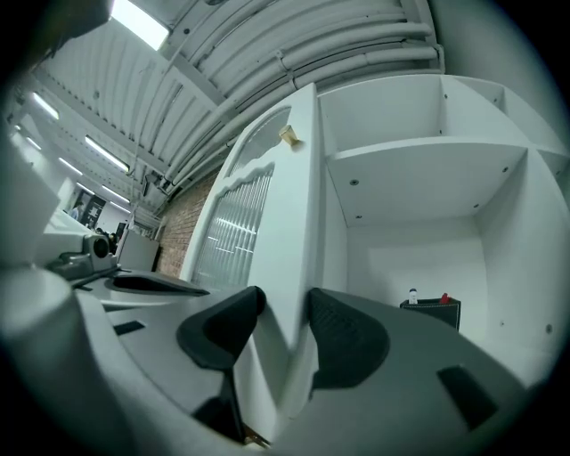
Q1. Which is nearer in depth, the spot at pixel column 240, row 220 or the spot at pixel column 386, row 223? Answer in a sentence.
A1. When the spot at pixel column 240, row 220 and the spot at pixel column 386, row 223 are compared by distance to the camera, the closer is the spot at pixel column 240, row 220.

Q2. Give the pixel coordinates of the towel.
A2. The camera can't see the towel from here.

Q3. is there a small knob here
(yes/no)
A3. yes

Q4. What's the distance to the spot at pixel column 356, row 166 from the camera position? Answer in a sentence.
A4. The distance between the lens and the spot at pixel column 356, row 166 is 175 millimetres.

